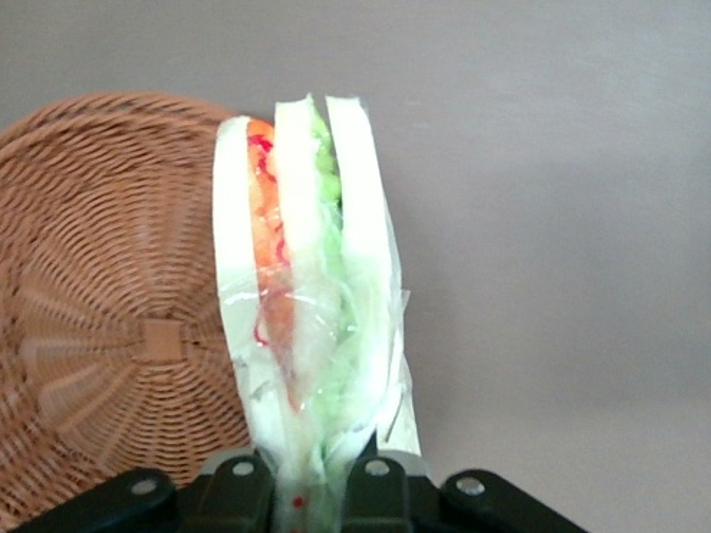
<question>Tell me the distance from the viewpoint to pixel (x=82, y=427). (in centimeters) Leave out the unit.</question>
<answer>37.3</answer>
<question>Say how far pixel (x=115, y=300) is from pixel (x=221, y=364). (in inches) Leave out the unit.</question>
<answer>3.1</answer>
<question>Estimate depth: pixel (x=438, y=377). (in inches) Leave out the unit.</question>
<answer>13.8</answer>
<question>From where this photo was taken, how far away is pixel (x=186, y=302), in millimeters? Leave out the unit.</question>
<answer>348</answer>
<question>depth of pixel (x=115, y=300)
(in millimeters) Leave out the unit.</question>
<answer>355</answer>
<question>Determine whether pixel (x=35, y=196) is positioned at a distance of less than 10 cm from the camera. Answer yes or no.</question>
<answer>no</answer>
